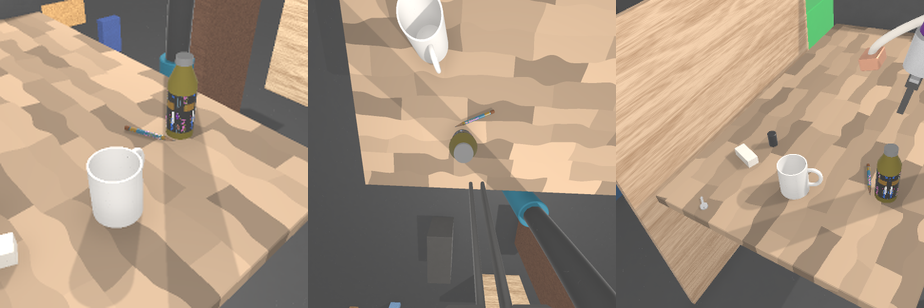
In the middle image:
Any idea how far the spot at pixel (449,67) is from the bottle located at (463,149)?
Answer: Roughly 226 millimetres.
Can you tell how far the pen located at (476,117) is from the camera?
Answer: Maybe 327 millimetres.
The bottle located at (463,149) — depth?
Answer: 197 millimetres or so.
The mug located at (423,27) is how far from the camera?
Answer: The camera is 285 millimetres from the mug located at (423,27).
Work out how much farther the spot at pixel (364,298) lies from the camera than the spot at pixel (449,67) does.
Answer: Approximately 1372 millimetres.
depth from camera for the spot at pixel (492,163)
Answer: I'd estimate 366 millimetres.
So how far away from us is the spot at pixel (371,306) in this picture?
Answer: 1713 millimetres, roughly.
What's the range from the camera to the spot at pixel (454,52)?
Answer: Depth: 300 millimetres.
